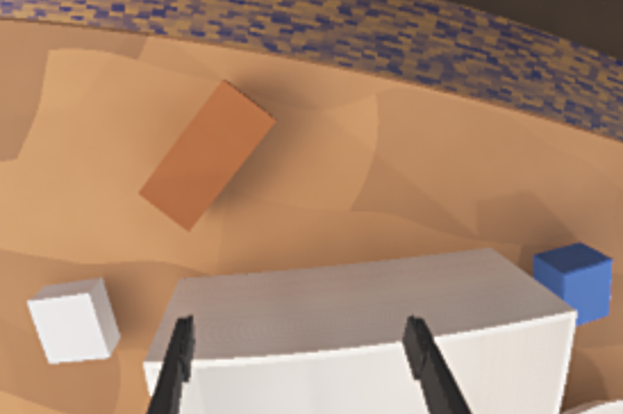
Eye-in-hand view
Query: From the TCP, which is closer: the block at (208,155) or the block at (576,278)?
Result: block at (208,155)
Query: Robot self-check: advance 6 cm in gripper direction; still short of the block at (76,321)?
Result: Yes.
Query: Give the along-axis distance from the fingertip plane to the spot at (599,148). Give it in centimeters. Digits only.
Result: 11.7
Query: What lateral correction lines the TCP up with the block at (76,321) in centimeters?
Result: 10.2 to the left
